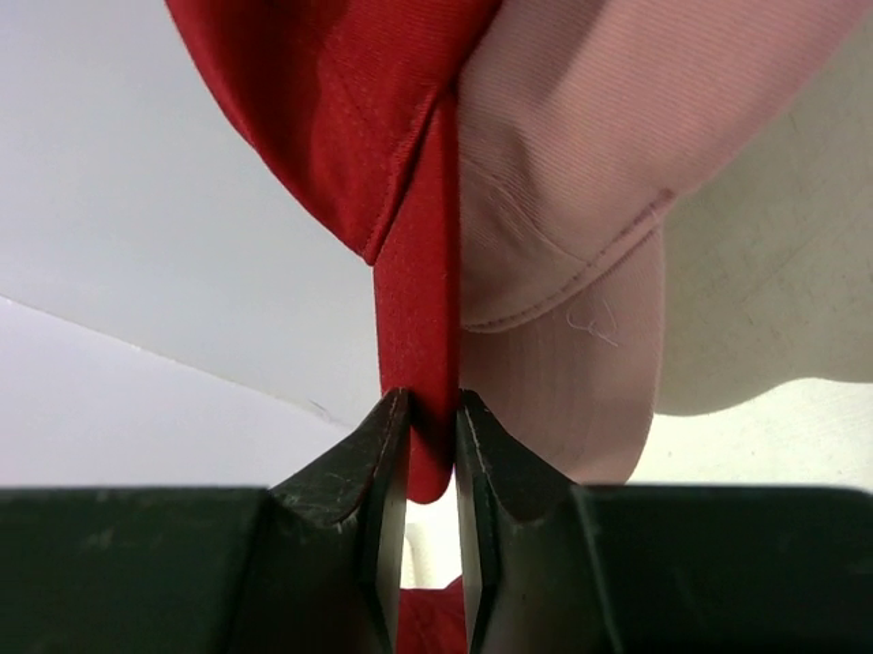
**Question:** How far does the hand have to reach forward to get level with the red cap at (337, 89), in cm? Answer in a sentence.
**Answer:** The forward offset of the red cap at (337, 89) from the gripper's fingertips along the approach axis is 3.4cm.

**Question:** Must the jaws be moved left so they line up with the red cap at (337, 89)? (Y/N)
**Answer:** Y.

**Question:** Determine how far the end effector tips are from the red brim at (416, 271). Use cm. Answer in a sentence.
**Answer:** Measured at the fingertips, my distance to the red brim at (416, 271) is 4.0cm.

